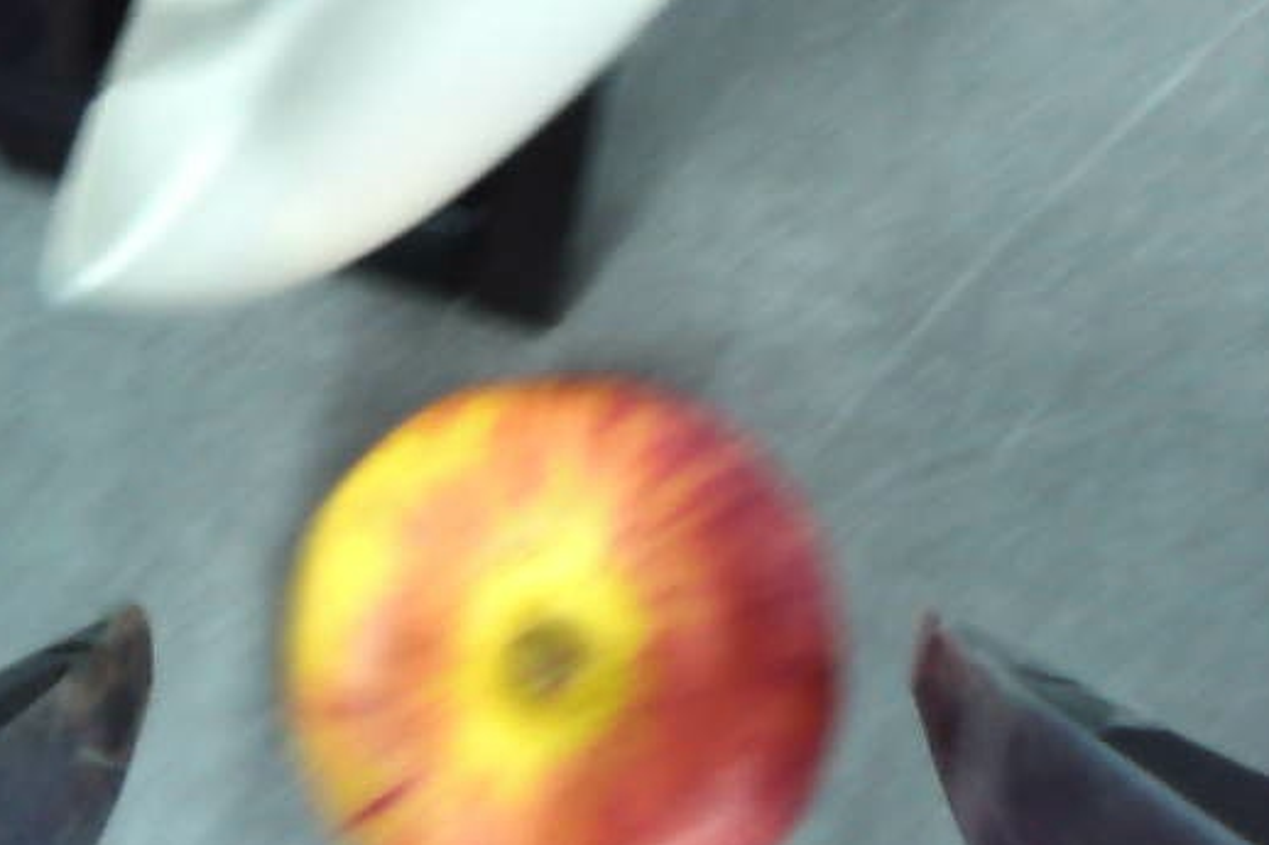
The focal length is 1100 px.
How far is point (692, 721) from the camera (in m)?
0.128
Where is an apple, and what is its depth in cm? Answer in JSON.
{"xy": [564, 635], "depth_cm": 13.1}
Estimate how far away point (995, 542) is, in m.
0.206
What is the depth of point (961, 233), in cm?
22.1
